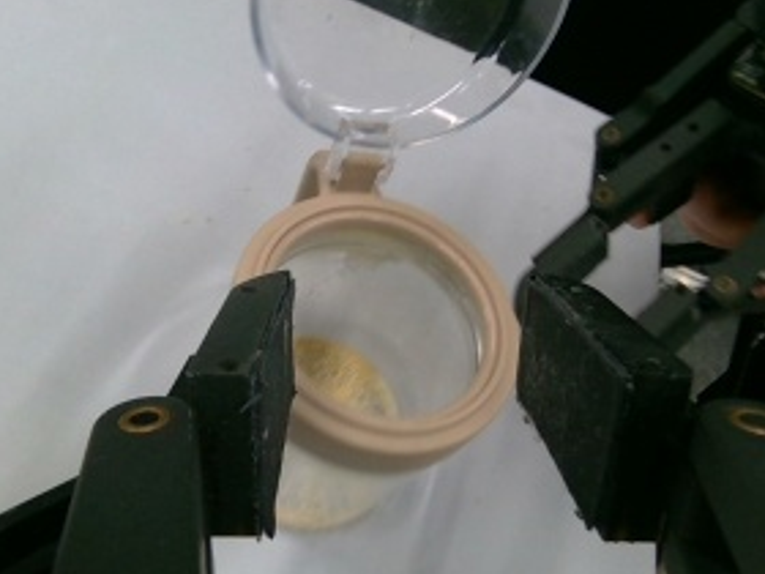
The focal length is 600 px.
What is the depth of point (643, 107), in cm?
19.6
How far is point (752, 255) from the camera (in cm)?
16.9
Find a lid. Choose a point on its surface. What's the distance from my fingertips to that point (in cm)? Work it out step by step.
Where the fingertips would meet: at (400, 351), depth: about 11.4 cm
Lid: at (394, 58), depth: about 16.0 cm
Ahead = object depth - fingertip depth = 16.0 - 11.4 = 4.6 cm
Right of the fingertips: about 0.3 cm
Down from the fingertips: about -7.6 cm
Straight-line distance = sqrt(ahead^2 + right^2 + down^2) = sqrt(4.6^2 + 0.3^2 + (-7.6)^2) = 8.9 cm
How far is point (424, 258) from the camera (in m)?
0.182
